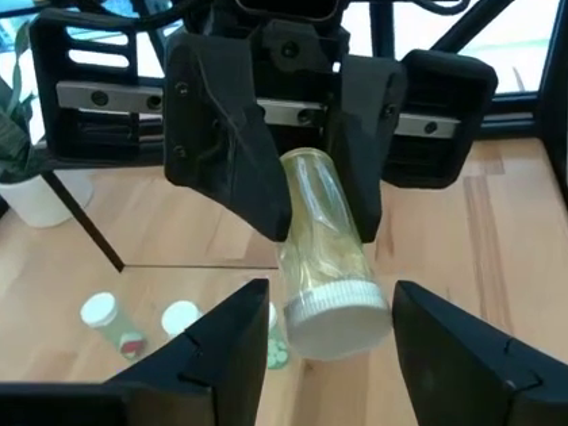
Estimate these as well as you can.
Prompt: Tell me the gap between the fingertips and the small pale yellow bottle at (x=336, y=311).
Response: 0.4 in

